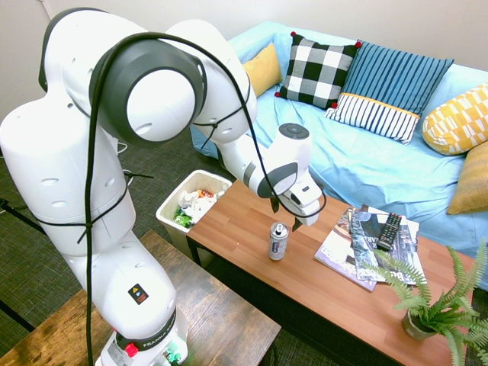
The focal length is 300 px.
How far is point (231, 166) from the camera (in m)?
0.691
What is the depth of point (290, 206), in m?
0.810
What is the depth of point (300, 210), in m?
0.777
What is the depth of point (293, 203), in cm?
79.3
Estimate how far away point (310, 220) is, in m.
0.768
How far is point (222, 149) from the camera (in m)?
0.667
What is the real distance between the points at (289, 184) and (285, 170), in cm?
4.5
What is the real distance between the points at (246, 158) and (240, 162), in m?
0.017
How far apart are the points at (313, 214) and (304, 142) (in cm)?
20.2
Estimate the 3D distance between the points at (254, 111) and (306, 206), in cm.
35.2
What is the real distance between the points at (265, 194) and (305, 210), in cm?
14.4
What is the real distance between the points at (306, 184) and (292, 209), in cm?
9.9
